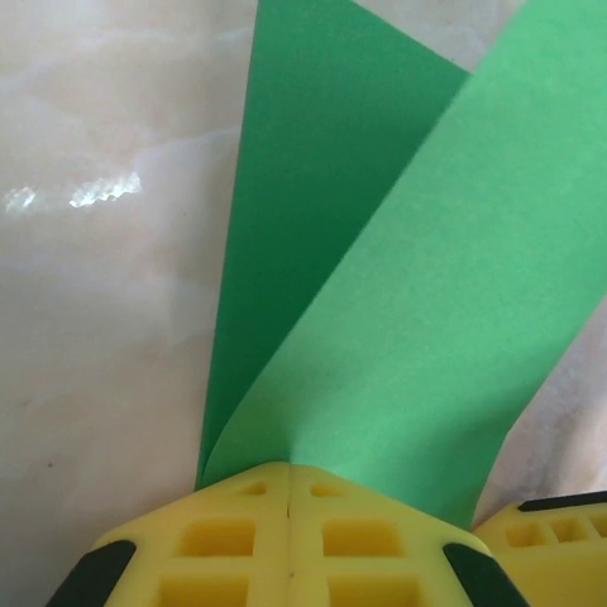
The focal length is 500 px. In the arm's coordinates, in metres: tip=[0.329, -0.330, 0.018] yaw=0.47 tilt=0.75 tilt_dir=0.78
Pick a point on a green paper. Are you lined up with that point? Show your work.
Green paper: pixel (345, 98)
Where the gripper would land, going straight down: (281, 483)
Error right in the picture ≈ 0.011 m
Error up in the picture ≈ 0.070 m
Picture right, in the arm's axes = (cos(yaw), sin(yaw)) = (cos(0.47), sin(0.47)) = (0.892, 0.453)
Picture up, in the arm's axes = (-sin(yaw), cos(yaw)) = (-0.453, 0.892)
Move = error right × picture right + error up × picture up = 0.011 × (0.892, 0.453) + 0.070 × (-0.453, 0.892) = (-0.022, 0.067) m
New position = tip + move = (0.329, -0.330) + (-0.022, 0.067) = (0.307, -0.263) m
Distance to move = √((-0.022)² + 0.067²) = 0.071 m
Lined up (within 0.02 m)? 0.071 ≥ 0.02, so no
